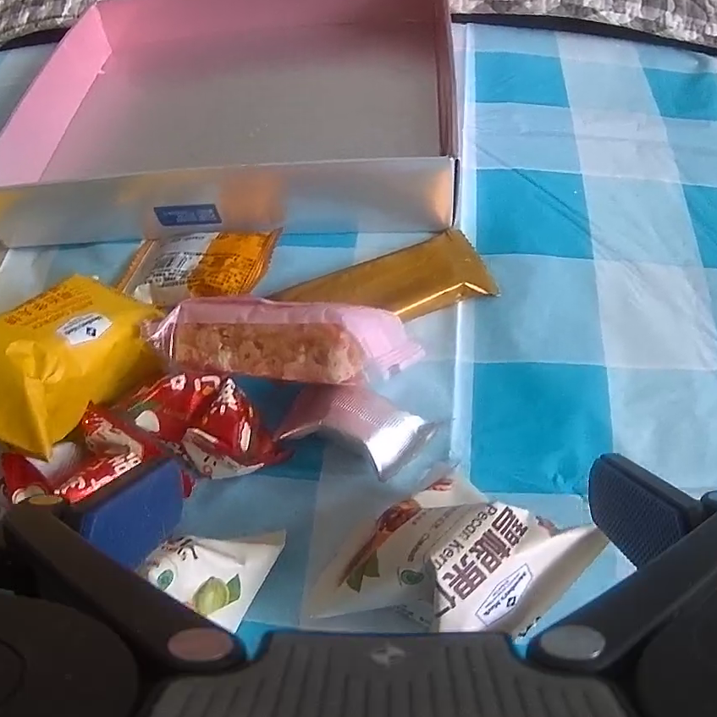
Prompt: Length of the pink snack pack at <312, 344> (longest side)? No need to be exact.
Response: The object referred to as the pink snack pack at <312, 344> is roughly 11 cm long.

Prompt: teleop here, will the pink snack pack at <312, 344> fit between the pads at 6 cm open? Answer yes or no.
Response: yes

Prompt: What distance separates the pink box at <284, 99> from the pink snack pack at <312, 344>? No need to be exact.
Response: The estimated distance from the pink snack pack at <312, 344> to the pink box at <284, 99> is 20 cm.

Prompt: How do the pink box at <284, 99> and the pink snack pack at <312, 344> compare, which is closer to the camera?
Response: Of the pink box at <284, 99> and the pink snack pack at <312, 344>, the camera is closer to the pink snack pack.

